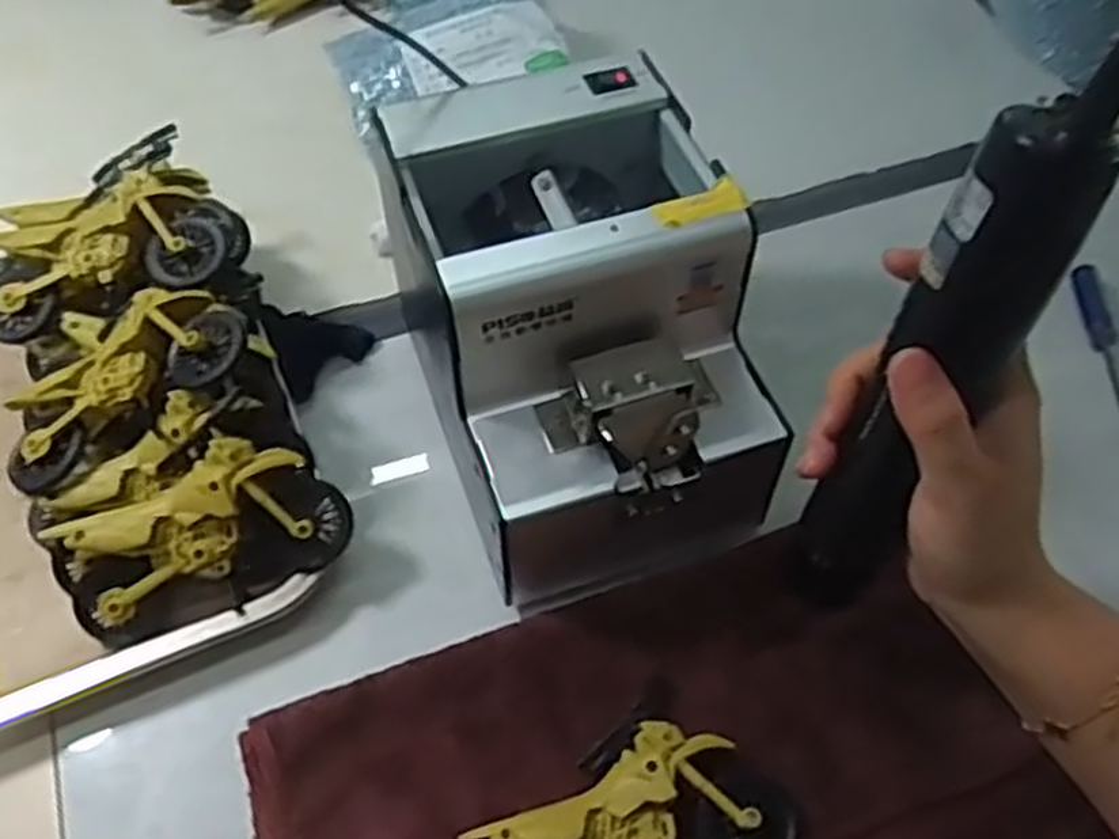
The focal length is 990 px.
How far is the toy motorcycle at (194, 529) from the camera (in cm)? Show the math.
Edges: (90, 634), (346, 499)
Physical size: about 12.4 cm
Size in pixels = sqrt((346 - 90)^2 + (634 - 499)^2) = 289 px
Distance from the camera = focal length * physical size / size in pixels = 990 * 12.4 / 289 = 42.5 cm
